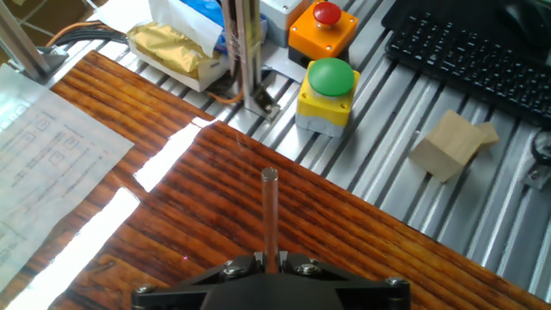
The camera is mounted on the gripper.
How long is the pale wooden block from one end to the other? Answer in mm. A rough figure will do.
Measured along its longest side, the pale wooden block is about 80 mm.
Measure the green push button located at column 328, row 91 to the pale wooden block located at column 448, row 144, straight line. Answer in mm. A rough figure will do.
From the green push button located at column 328, row 91 to the pale wooden block it is 166 mm.
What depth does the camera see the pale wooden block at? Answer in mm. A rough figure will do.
The image puts the pale wooden block at a depth of 492 mm.
